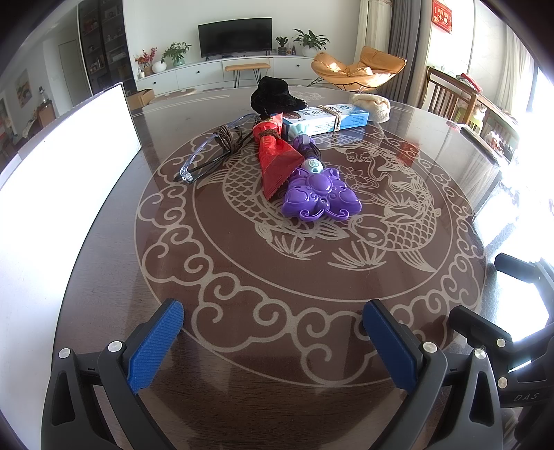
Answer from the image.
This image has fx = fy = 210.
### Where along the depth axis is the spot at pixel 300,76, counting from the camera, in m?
1.985

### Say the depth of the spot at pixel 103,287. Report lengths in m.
0.116

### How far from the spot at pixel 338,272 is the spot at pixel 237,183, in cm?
10.9

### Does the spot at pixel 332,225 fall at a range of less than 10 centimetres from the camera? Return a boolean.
false

